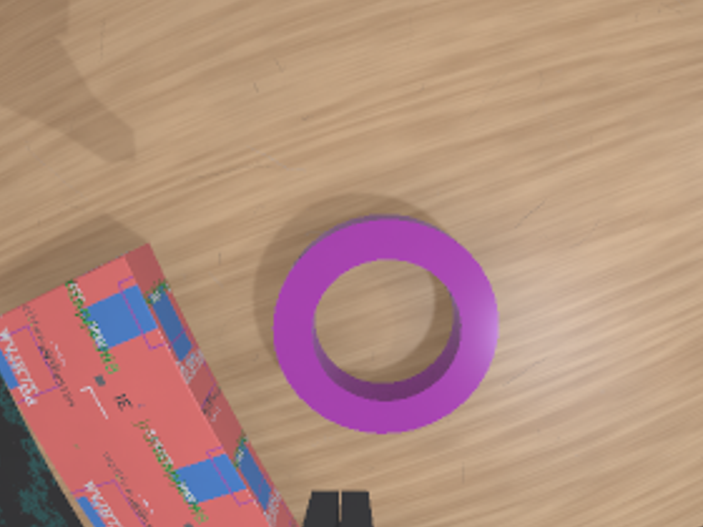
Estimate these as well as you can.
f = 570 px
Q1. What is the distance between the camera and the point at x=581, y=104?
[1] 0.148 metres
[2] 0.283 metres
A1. [2] 0.283 metres

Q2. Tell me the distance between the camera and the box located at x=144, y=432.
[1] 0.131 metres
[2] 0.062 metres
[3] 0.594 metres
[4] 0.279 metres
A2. [4] 0.279 metres

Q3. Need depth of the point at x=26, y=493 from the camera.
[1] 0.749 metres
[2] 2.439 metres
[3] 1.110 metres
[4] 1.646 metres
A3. [3] 1.110 metres

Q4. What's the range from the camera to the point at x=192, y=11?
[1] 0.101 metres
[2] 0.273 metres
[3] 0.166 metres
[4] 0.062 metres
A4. [2] 0.273 metres

